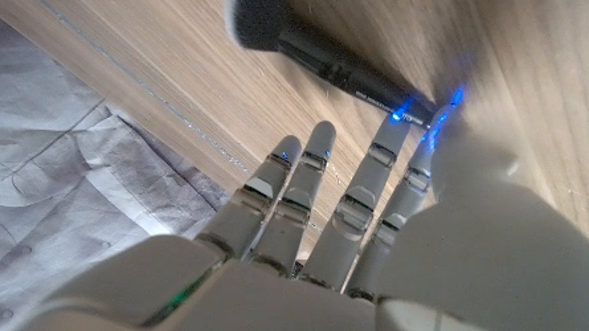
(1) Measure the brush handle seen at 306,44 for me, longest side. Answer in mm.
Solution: Around 79 millimetres, longest side.
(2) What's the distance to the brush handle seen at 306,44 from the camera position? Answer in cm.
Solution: That's 13.6 centimetres.
